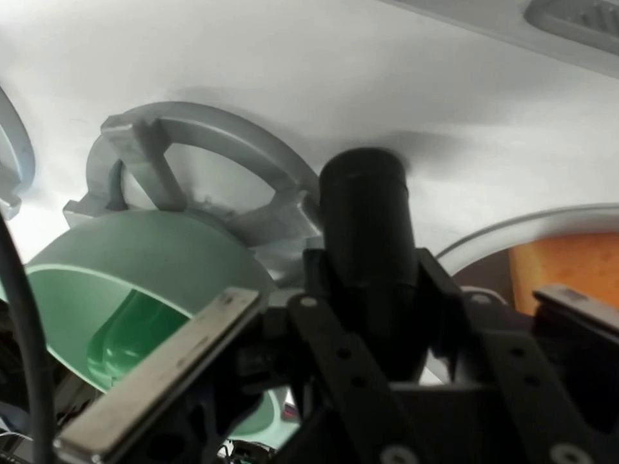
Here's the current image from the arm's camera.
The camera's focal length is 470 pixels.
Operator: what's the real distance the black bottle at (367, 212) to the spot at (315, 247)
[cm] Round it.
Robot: It's about 7 cm.
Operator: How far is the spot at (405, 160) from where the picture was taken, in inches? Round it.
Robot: About 7 in from the camera.
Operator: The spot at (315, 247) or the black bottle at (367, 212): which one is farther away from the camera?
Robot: That's the spot at (315, 247).
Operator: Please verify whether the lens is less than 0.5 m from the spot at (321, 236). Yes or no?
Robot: yes
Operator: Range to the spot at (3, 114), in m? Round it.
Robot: The depth is 0.23 m.
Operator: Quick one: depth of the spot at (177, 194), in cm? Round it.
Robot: I'd say 20 cm.
